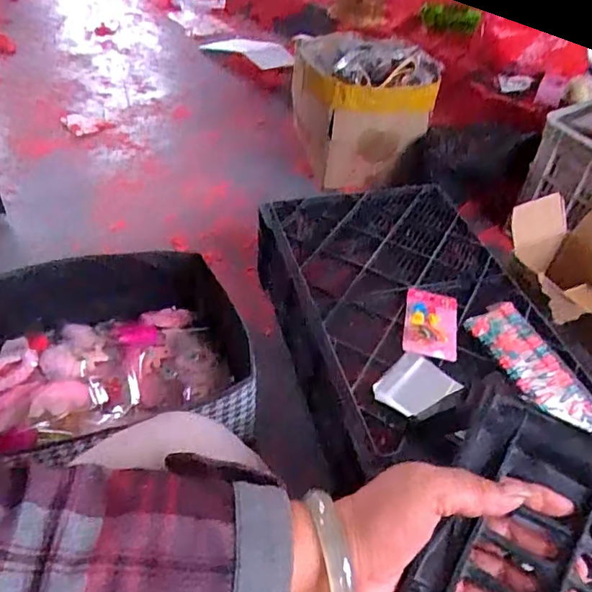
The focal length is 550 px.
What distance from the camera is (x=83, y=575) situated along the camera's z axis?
0.243 meters

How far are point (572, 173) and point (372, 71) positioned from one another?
1.683 feet

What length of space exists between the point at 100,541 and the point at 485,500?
19.5 cm

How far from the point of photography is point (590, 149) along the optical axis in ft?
3.749

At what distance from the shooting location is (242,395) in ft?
2.504

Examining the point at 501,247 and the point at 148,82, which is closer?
the point at 501,247

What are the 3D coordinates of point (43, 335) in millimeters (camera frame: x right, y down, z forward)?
(-437, 69, 946)

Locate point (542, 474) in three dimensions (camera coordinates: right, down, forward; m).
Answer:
(0.143, 0.103, 0.317)

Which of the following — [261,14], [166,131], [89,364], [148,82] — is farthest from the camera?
[261,14]

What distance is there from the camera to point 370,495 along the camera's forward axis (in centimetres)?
29.7

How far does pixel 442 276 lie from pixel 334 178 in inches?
22.17

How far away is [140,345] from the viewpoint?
921mm

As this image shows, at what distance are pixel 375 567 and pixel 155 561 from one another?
0.112 m

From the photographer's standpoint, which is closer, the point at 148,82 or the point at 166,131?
the point at 166,131

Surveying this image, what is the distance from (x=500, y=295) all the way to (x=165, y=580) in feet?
2.618

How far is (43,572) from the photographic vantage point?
24.2cm

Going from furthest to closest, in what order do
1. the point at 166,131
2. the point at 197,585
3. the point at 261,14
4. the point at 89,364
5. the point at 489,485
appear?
the point at 261,14
the point at 166,131
the point at 89,364
the point at 489,485
the point at 197,585

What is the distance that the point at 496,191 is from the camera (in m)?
1.418

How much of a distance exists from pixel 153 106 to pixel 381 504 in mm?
1654

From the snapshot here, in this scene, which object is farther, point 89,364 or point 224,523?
point 89,364

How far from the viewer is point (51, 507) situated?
26.3 centimetres

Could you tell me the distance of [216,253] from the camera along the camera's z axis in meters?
1.295

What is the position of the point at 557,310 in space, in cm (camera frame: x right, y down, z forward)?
(43.5, 2.3, 91.2)
